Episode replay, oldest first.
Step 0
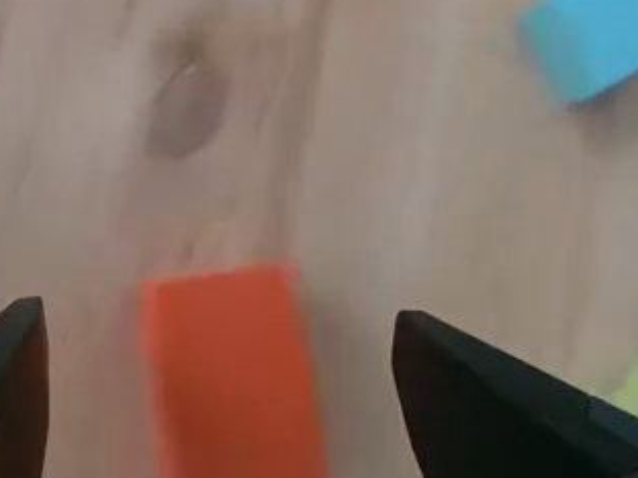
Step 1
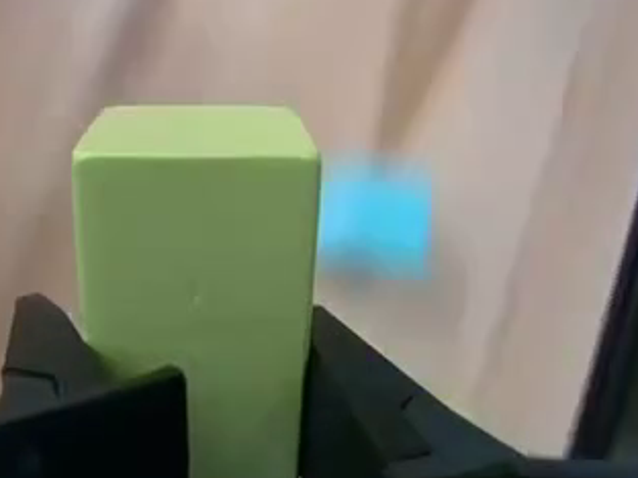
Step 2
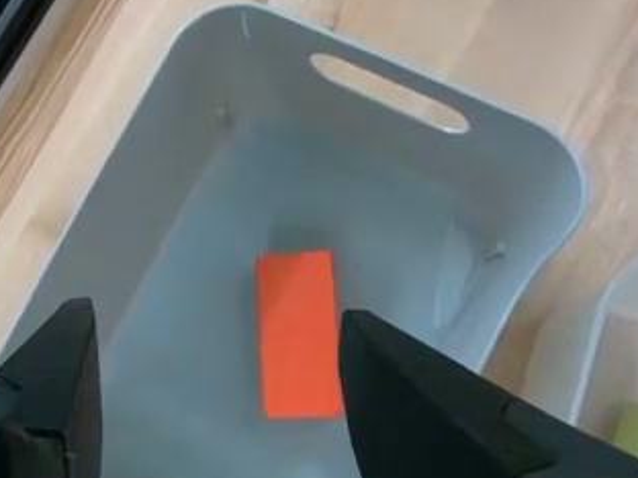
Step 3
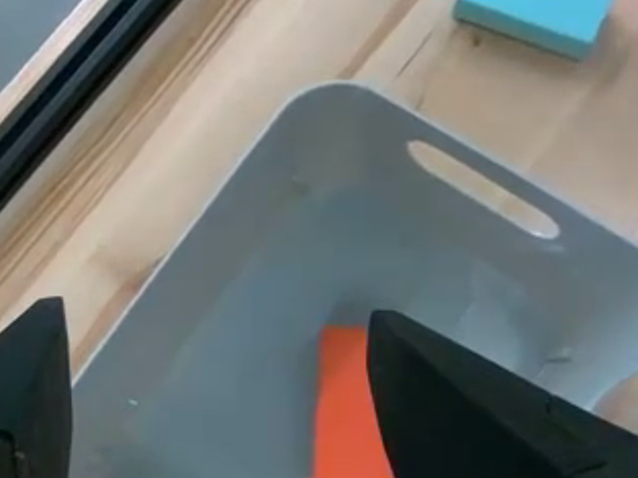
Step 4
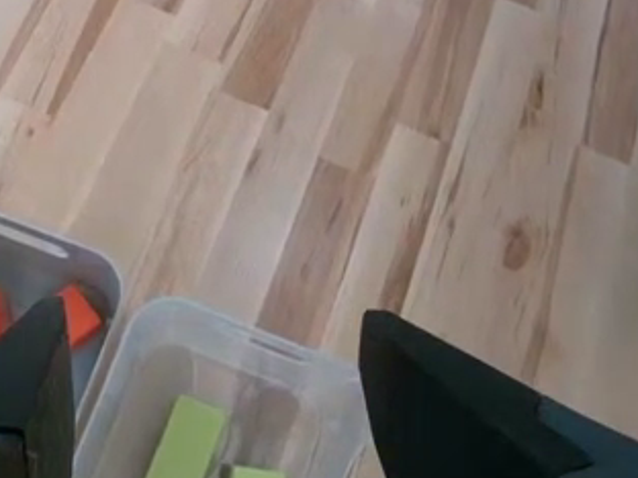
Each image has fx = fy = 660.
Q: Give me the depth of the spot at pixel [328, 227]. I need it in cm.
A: 46.3
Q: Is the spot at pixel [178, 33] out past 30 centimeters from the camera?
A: Yes
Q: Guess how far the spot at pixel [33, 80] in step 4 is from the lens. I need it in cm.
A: 43.7
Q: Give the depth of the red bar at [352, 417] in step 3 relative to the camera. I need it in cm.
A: 25.2
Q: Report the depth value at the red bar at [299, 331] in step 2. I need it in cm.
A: 24.9
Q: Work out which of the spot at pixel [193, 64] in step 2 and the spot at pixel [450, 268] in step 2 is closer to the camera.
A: spot at pixel [193, 64] in step 2
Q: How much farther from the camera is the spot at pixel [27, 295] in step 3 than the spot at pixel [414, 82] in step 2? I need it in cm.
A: 7.5
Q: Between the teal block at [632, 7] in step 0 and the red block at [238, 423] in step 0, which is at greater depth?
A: teal block
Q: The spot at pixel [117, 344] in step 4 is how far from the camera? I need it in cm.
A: 40.2
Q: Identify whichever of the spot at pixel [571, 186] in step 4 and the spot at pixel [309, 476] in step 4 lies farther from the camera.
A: spot at pixel [571, 186] in step 4
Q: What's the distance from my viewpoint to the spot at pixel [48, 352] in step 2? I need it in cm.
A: 7.8
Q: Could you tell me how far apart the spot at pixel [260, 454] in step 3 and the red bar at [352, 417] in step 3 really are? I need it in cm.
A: 5.0
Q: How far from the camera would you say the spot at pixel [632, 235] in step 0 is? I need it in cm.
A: 19.6
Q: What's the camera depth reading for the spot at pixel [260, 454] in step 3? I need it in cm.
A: 27.7
